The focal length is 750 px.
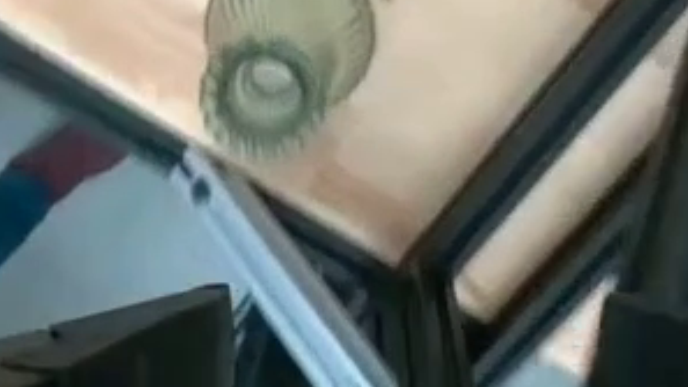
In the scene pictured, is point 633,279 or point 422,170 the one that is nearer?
point 633,279

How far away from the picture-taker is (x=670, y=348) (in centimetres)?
9.0

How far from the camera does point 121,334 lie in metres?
0.075

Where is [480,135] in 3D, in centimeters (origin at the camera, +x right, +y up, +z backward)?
(5.9, 2.5, -32.3)

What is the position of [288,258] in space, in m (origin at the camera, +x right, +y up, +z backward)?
(-0.022, -0.026, -0.303)

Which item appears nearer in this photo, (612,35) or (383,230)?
(612,35)

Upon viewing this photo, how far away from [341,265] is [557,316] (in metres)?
0.098

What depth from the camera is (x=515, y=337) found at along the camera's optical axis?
32.8 cm

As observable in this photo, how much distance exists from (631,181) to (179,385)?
10.67 inches

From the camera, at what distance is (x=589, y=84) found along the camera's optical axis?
29.1 centimetres

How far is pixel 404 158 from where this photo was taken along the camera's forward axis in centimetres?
32.9

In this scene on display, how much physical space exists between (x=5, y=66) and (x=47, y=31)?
2.4cm

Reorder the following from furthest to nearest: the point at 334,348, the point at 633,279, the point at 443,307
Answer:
the point at 443,307 → the point at 334,348 → the point at 633,279

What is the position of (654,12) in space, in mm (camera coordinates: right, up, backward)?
(115, 67, -277)

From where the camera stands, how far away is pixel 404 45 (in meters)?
0.308

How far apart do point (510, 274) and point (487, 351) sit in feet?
0.119

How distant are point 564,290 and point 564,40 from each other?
0.345 feet

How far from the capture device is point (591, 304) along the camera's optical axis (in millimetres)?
326

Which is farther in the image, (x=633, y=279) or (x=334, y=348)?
(x=334, y=348)

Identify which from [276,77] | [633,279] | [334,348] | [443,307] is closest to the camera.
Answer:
[633,279]

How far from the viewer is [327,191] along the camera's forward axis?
337mm

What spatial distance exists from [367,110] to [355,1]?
0.047 metres

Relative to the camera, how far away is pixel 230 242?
0.311m
